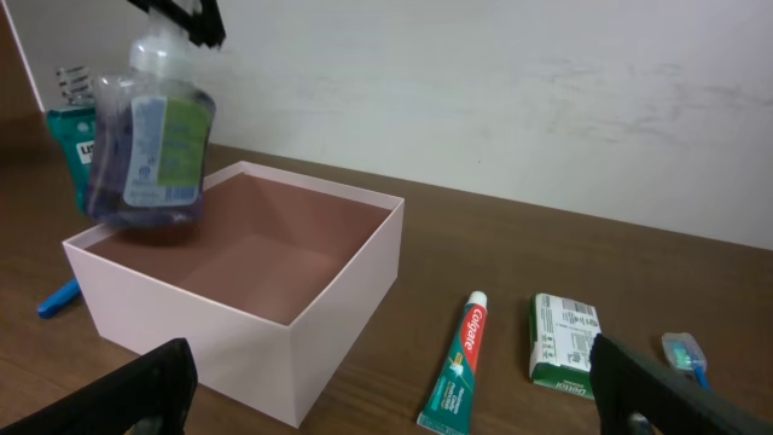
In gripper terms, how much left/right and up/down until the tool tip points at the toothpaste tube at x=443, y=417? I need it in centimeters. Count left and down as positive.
(-4.0, +16.1)
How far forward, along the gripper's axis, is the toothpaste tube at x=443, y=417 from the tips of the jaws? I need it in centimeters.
11.1
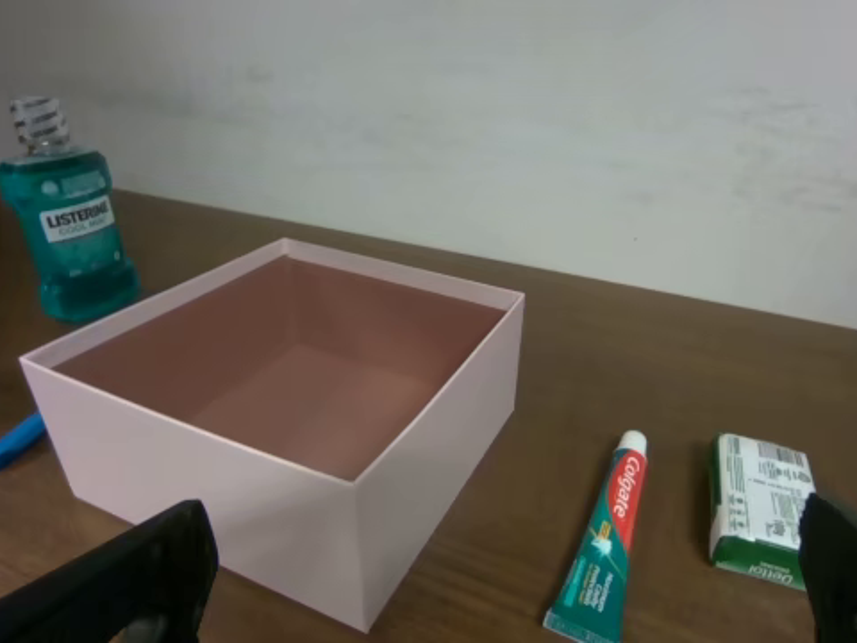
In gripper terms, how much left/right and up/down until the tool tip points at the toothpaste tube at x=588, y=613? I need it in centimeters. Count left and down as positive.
(-4.3, +16.1)
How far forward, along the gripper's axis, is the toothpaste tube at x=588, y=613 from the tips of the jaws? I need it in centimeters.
11.3
